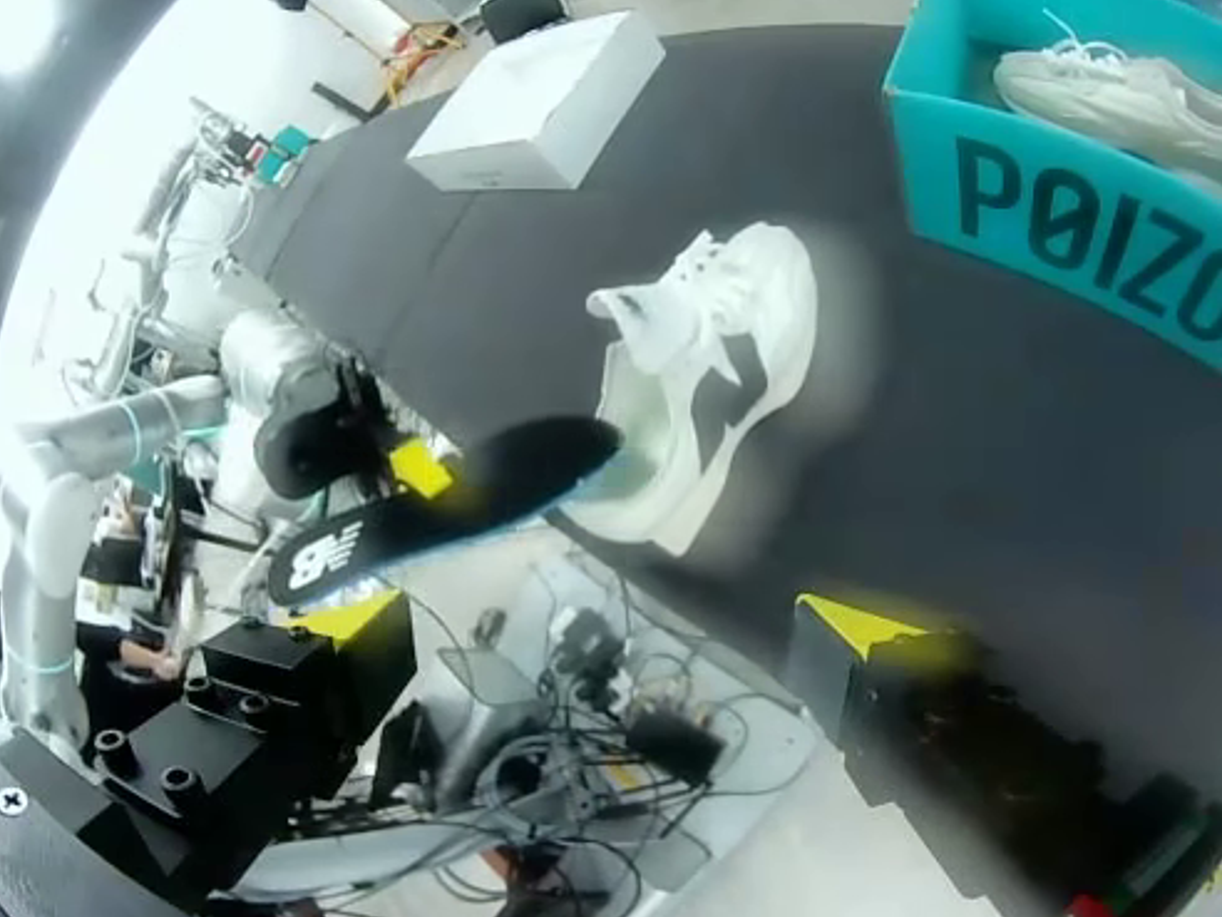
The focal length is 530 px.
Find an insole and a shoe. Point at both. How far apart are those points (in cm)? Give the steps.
Insole: at (453, 495), depth ~ 31.7 cm
Shoe: at (704, 371), depth ~ 35.5 cm
Offset in the image plane ~ 18.2 cm
Depth offset = 35.5 - 31.7 = 3.8 cm
Total distance = sqrt(offset in the image plane**2 + depth offset**2) = sqrt(18.2**2 + 3.8**2) = 18.6 cm
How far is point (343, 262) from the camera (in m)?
1.068
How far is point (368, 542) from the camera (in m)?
0.288
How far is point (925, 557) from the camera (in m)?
0.304
